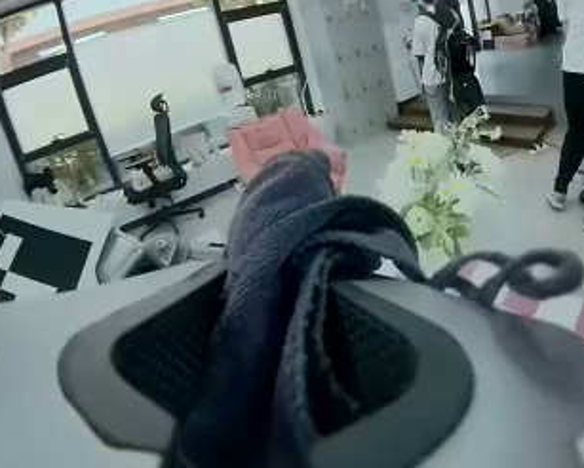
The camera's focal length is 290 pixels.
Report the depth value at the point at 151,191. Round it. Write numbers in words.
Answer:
Two hundred thirty-eight centimetres.
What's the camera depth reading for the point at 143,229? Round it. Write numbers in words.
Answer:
Two hundred seventy-eight centimetres.
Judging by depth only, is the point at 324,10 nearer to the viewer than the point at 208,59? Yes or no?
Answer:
Yes.
